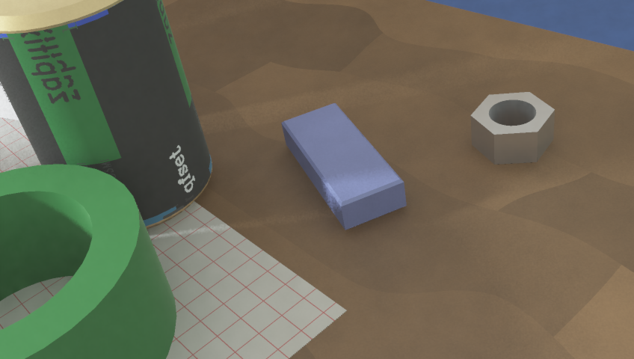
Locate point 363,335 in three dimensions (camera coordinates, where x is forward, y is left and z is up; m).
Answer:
(0.271, -0.017, -0.057)

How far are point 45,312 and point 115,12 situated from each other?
4.48 inches

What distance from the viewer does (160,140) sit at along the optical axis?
0.32 metres

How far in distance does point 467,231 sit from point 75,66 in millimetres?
168

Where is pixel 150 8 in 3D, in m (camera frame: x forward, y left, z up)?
(0.294, 0.066, 0.068)

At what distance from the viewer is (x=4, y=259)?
0.31 m

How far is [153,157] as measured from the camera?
315 mm

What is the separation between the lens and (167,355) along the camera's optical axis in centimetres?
27.8

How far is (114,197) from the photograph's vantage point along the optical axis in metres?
0.28

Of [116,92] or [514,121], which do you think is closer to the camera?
[116,92]

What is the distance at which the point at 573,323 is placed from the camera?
0.853 ft

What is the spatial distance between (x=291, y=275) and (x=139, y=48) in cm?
10.9

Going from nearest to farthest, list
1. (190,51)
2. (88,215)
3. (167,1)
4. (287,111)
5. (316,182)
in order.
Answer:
(88,215)
(316,182)
(287,111)
(190,51)
(167,1)

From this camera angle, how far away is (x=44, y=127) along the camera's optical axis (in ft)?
0.98

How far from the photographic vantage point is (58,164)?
303 mm

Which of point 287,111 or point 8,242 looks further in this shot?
point 287,111

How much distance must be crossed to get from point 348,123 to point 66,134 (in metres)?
0.13
